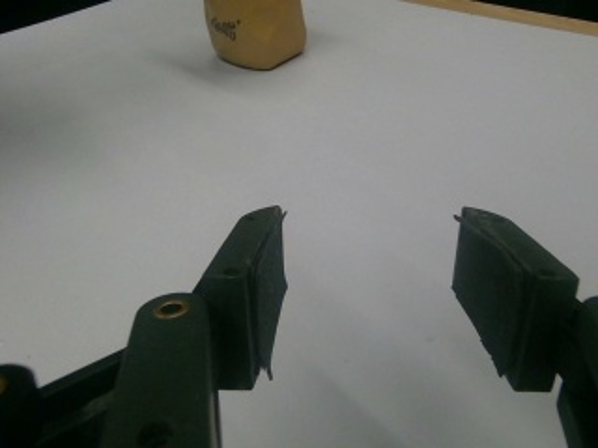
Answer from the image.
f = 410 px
(1) Give the 3D distance separating the cup at pixel (255, 30) and the spot at pixel (99, 45). Measure in cm. Return JSON.
Solution: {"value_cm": 19.4}
(2) How far away does the spot at pixel (99, 45) sit from the point where this was shot? Measure in cm. Return JSON.
Solution: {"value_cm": 41.5}
(3) What's the camera depth reading for the cup at pixel (255, 30)? Measure in cm. Return JSON.
Solution: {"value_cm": 31.1}
